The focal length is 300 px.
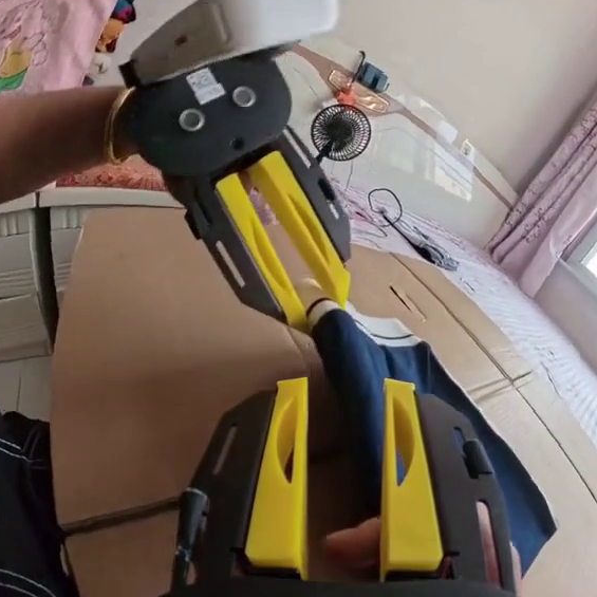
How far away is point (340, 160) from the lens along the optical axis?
1.16 meters

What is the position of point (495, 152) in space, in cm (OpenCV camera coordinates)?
(147.0, -127.8, 197.2)

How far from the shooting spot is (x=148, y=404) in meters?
0.28

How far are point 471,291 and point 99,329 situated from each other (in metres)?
1.43

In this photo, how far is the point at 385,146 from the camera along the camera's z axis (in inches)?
63.65

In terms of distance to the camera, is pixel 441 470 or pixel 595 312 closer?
pixel 441 470

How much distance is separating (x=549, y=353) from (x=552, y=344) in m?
0.25

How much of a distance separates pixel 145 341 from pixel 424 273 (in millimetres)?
943

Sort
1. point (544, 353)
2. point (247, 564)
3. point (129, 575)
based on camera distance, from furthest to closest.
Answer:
point (544, 353), point (129, 575), point (247, 564)

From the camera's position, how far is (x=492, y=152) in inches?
77.12

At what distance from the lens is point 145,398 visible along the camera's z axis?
11.21 inches

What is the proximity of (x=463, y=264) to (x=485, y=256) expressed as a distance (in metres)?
0.99

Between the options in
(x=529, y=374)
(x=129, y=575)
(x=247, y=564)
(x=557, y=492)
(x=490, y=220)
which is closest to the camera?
(x=247, y=564)

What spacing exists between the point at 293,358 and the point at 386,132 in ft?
5.35

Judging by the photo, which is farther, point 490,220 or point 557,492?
point 490,220

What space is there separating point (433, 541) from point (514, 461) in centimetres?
43.9

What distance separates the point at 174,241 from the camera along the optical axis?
56.6cm

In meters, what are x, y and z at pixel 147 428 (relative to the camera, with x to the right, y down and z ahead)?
(-0.156, 0.118, 0.258)

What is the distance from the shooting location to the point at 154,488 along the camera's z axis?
0.695 feet

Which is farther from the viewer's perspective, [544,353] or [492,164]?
[492,164]

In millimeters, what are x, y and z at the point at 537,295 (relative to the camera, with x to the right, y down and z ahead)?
(2172, -171, 2215)

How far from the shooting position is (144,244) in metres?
0.53

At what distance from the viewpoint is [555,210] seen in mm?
2056
